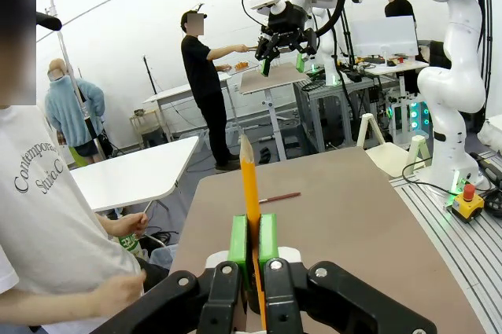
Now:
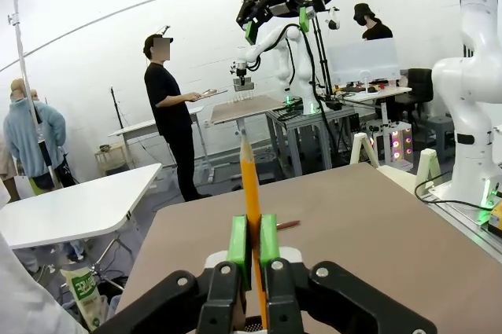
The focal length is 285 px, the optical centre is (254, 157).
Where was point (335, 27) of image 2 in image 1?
[358, 1]
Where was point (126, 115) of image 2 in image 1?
[158, 80]
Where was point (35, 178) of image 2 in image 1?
[76, 147]
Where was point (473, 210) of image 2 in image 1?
[443, 194]
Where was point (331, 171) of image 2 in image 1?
[332, 153]
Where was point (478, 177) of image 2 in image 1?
[449, 167]
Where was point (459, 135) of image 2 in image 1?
[435, 132]
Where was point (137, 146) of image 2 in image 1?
[170, 110]
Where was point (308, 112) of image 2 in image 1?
[329, 83]
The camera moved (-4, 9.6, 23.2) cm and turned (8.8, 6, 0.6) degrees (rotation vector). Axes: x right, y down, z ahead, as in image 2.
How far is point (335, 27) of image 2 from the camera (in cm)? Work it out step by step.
Same point in image 1: (358, 1)
Lens distortion: too large to triangulate
Depth: about 256.2 cm
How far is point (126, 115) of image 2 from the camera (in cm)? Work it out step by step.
Same point in image 1: (158, 80)
Lens distortion: too large to triangulate
Depth: about 399.8 cm
